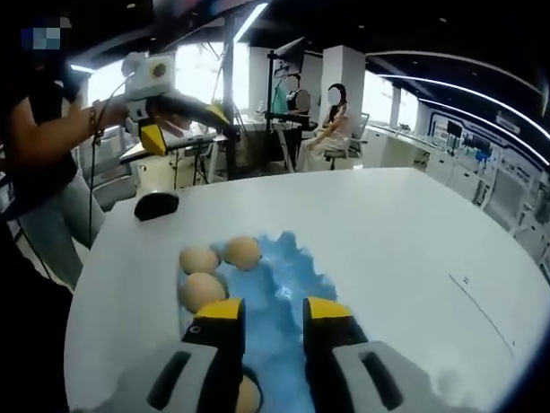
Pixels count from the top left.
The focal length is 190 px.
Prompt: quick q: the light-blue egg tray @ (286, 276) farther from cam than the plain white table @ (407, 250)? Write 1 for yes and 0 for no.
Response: 0

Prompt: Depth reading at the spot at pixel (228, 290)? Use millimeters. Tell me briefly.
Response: Close to 159 mm.

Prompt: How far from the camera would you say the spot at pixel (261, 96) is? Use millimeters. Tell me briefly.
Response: About 3760 mm from the camera.

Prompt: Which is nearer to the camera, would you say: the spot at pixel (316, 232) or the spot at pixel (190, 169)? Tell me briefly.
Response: The spot at pixel (316, 232) is closest.

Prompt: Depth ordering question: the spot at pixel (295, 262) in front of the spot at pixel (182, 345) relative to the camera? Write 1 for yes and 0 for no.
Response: 0

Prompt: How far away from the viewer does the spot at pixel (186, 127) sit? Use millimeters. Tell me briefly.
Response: About 261 mm from the camera.

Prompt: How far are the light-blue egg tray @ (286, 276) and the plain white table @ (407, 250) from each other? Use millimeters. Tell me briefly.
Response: Looks like 226 mm.

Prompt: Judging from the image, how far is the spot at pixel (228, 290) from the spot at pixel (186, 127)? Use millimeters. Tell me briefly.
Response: Best guess: 249 mm.

